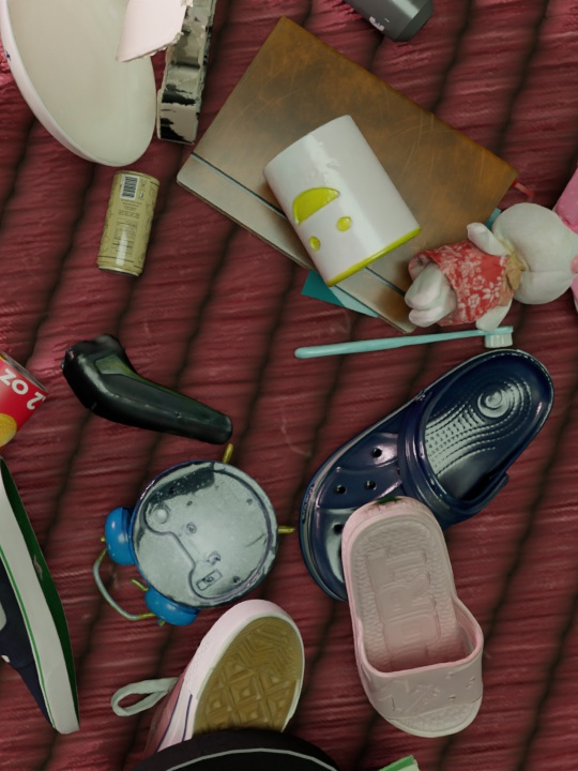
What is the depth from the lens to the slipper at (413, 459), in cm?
77.5
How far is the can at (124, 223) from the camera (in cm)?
80.1
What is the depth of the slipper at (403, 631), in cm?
74.7
